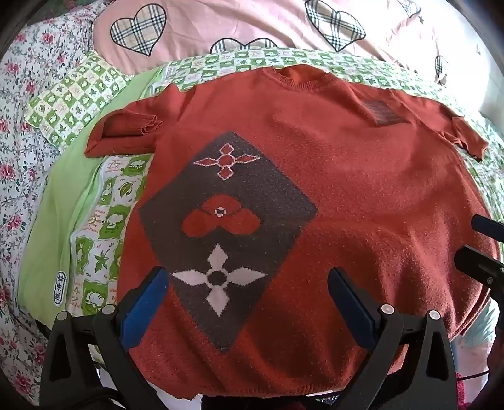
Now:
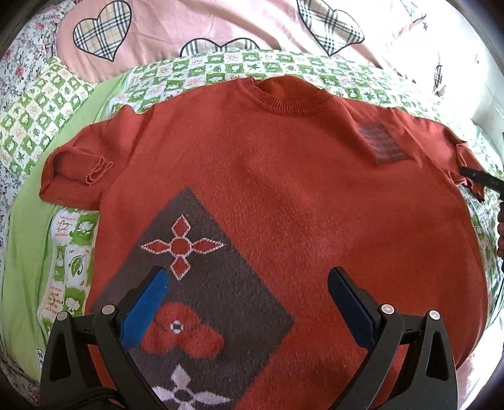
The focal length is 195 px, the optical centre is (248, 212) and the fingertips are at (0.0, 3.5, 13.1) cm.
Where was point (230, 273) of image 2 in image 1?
[265, 173]
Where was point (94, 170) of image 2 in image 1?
[148, 124]
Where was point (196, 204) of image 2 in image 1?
[237, 138]
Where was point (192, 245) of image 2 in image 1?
[235, 159]
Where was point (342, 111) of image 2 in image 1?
[347, 90]
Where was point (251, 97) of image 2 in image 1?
[274, 79]
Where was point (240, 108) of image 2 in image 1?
[266, 86]
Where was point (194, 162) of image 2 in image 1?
[233, 117]
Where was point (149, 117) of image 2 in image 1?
[192, 93]
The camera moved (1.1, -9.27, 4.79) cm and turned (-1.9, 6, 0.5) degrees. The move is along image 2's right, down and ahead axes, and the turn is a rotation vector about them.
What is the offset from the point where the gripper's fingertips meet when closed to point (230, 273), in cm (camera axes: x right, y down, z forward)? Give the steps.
In image 1: (265, 173)
Lens distortion: small
With the camera's turn undone = (265, 173) rotated by (1.9, -6, -0.5) degrees = (244, 166)
Disparity in y = 166 − 273 = -107 px
Pixels from centre = 166 − 212 = -46 px
Depth = (focal length × move down − pixels from centre × move ahead) ÷ disparity = (195 × (-9.27) − (-46) × 4.79) ÷ (-107) = (-1807.65 − (-220.34)) ÷ (-107) = -1587.31 ÷ (-107) = 14.8 cm
Right of the camera = (x − centre x) × depth ÷ focal length = (230 − 248) × 14.8 ÷ 195 = -1.4 cm
Down from the camera = (y − centre y) × depth ÷ focal length = (273 − 212) × 14.8 ÷ 195 = 4.6 cm
From the fingertips = (right, down, depth) − fingertips = (-1.4, 4.6, 14.8) − (0.0, 3.5, 13.1) = (-1.4, 1.1, 1.7) cm
Would the fingertips close on that exact spot? maybe
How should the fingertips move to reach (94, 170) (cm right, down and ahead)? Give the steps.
In image 1: (148, 124)
Lens distortion: too large to triangulate
Depth by eye ≈ 19.0 cm
Right of the camera ≈ -19.9 cm
Down from the camera ≈ -5.4 cm
From the fingertips = (right, down, depth) − fingertips = (-19.9, -5.4, 19.0) − (0.0, 3.5, 13.1) = (-19.9, -8.9, 5.9) cm
Would the fingertips close on that exact spot? no
